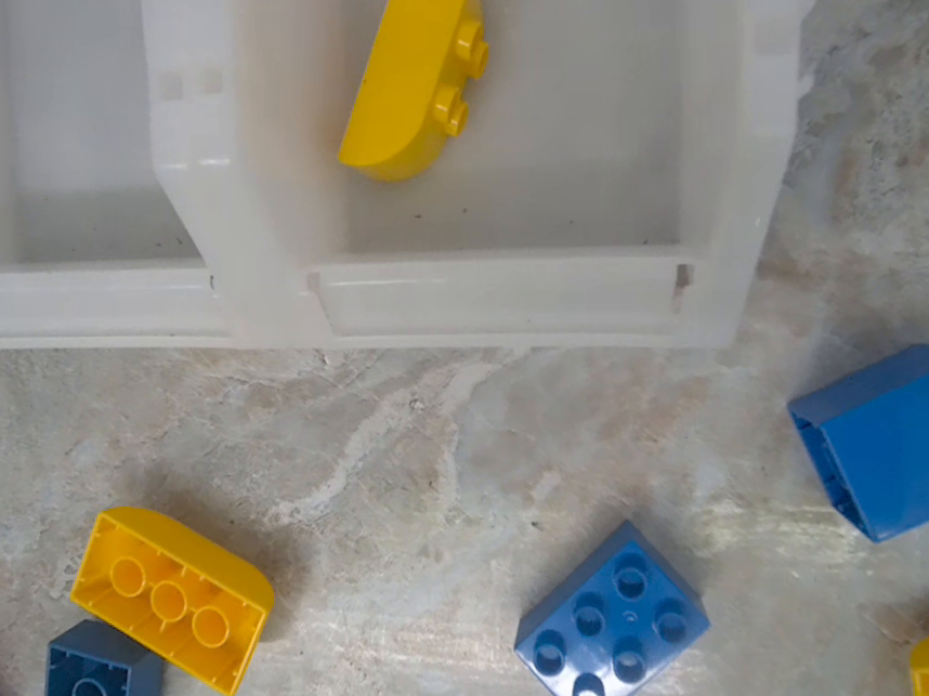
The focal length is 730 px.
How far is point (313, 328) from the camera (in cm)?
19.9
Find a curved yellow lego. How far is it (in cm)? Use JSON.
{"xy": [417, 52], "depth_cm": 18.8}
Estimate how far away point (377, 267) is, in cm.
18.7
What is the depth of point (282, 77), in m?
0.176
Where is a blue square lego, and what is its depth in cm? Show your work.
Location: (613, 624)
Edge pixels: (545, 686), (673, 569)
Size in the image = sqrt((673 - 545)^2 + (686 - 569)^2) = 173 px
Real size: about 5.0 cm
Distance from the camera = focal length * real size / size in the image = 730 * 5.0 / 173 = 21.1 cm
